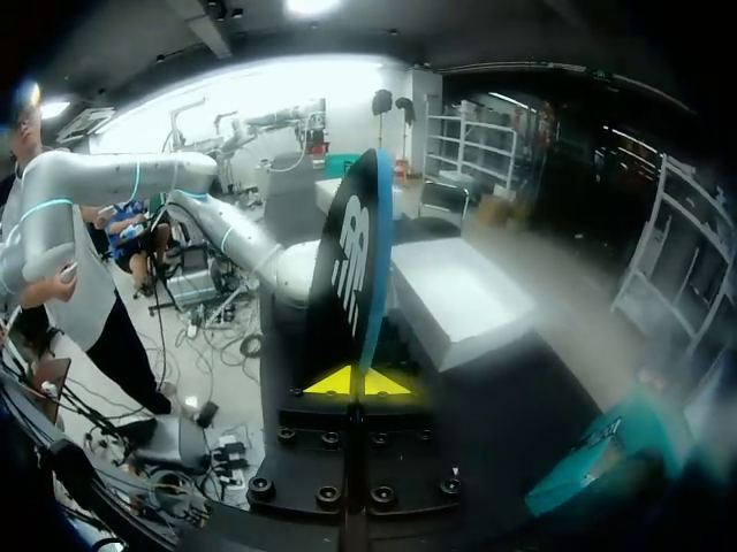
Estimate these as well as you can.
Q: what depth is the spot at (234, 395) at
Use inches. Roughly is fine.
A: 45 inches.
Q: what depth is the spot at (405, 322) at
Use inches. Roughly is fine.
A: 23 inches.
Q: what depth is the spot at (544, 311) at
Use inches. Roughly is fine.
A: 64 inches.
Q: what depth is the spot at (501, 331) at
Use inches. Roughly is fine.
A: 18 inches.
Q: what depth is the spot at (491, 245) at
Use inches. Roughly is fine.
A: 99 inches.
Q: what depth is the spot at (238, 391) at
Use inches. Roughly is fine.
A: 46 inches.
Q: How far apart, point to point, are the spot at (405, 322) and the spot at (544, 311)? Use inches. Roughly is fine.
A: 70 inches.
Q: What's the distance between the spot at (234, 395) and the spot at (491, 245)? Use inches. Roughly is fine.
A: 111 inches.
